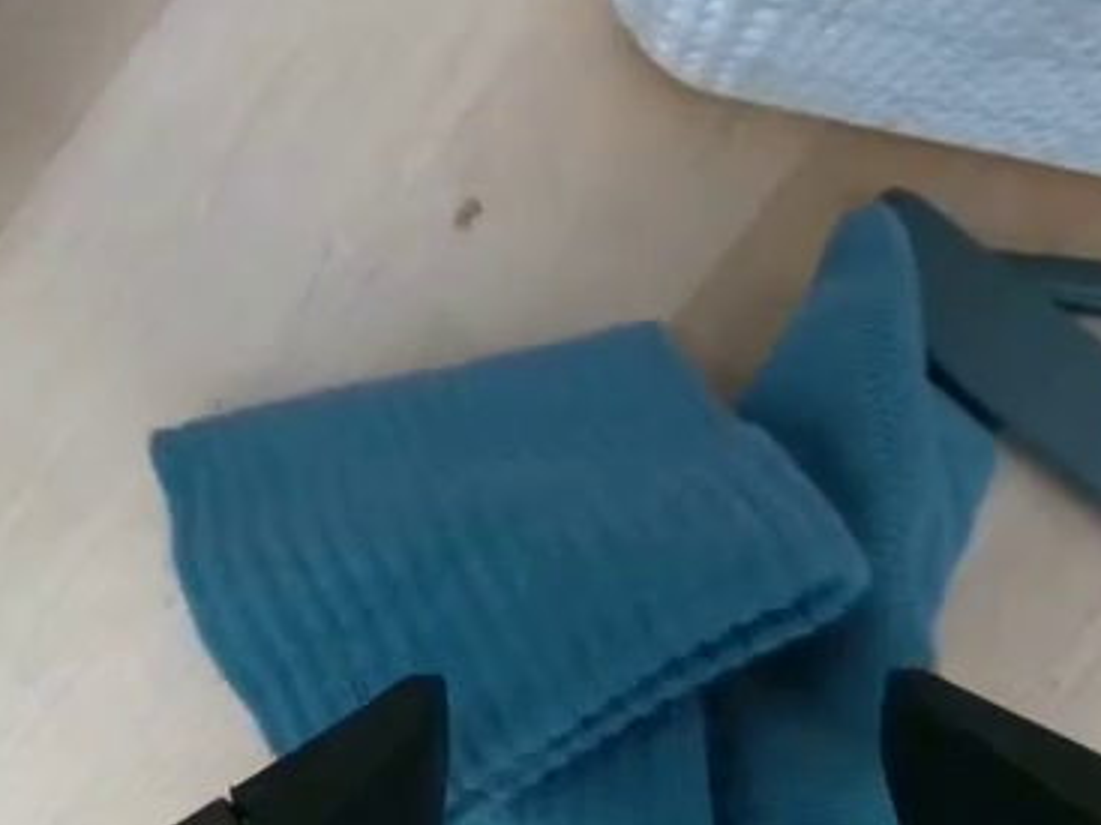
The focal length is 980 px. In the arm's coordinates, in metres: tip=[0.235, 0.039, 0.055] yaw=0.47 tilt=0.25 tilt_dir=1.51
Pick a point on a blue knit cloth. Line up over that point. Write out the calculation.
Blue knit cloth: pixel (517, 523)
Where the gripper would land: (642, 682)
Offset right in the picture ≈ -0.014 m
Offset up in the picture ≈ 0.017 m
Picture right, in the arm's axes = (cos(yaw), sin(yaw)) = (cos(0.47), sin(0.47)) = (0.892, 0.453)
Picture up, in the arm's axes = (-sin(yaw), cos(yaw)) = (-0.453, 0.892)
Move = offset right × picture right + offset up × picture up = -0.014 × (0.892, 0.453) + 0.017 × (-0.453, 0.892) = (-0.020, 0.009) m
Target = tip + move = (0.235, 0.039) + (-0.020, 0.009) = (0.215, 0.048) m
Distance to move = √((-0.020)² + 0.009²) = 0.022 m
Lined up to begin with (within 0.02 m)? 0.022 ≥ 0.02, so no
